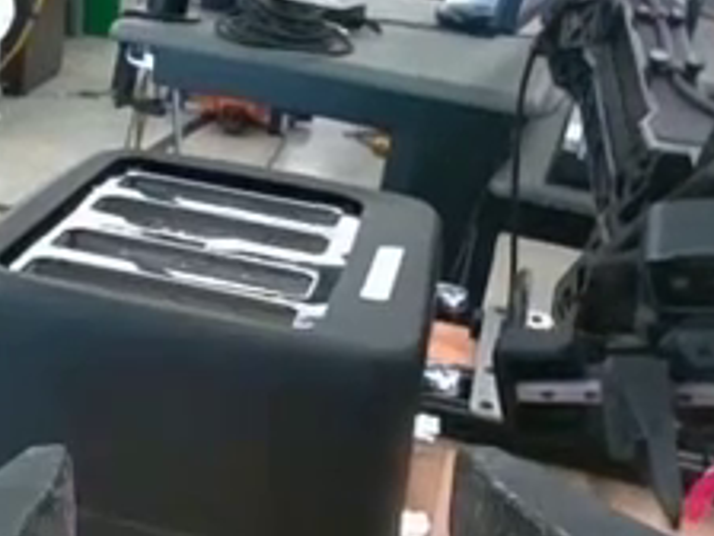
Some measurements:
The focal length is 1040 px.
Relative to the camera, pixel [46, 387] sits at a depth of 17.3 in.
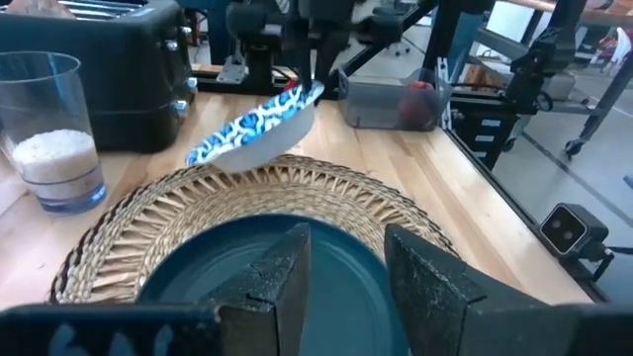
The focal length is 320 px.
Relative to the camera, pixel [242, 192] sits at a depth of 15.3 in.
